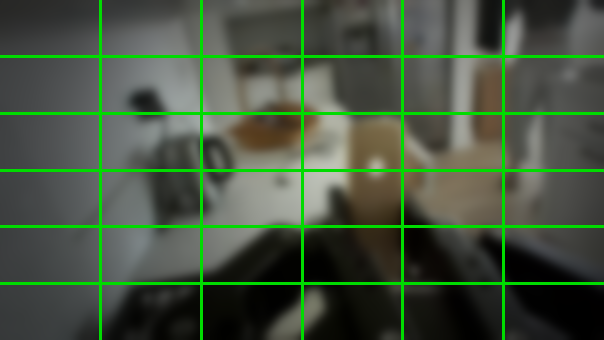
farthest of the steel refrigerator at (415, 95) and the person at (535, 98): the steel refrigerator
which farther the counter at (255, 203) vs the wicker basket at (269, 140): the wicker basket
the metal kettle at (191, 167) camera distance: 0.87 m
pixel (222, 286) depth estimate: 0.09 m
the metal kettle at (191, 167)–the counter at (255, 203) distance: 0.18 m
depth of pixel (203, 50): 2.60 m
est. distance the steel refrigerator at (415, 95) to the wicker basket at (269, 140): 2.03 m
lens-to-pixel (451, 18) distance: 2.64 m
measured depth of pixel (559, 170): 1.66 m
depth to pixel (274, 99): 2.87 m
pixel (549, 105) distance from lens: 1.79 m
